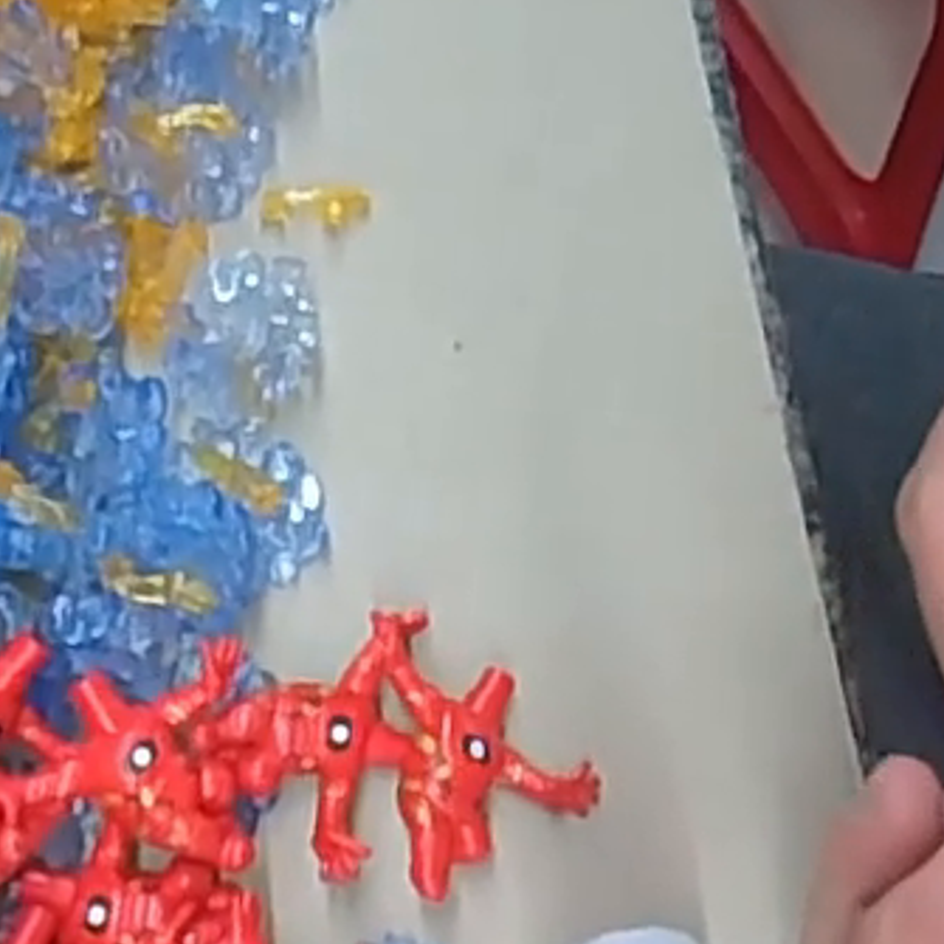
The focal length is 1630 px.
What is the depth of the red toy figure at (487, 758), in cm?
30.9
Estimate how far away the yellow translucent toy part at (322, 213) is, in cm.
36.1
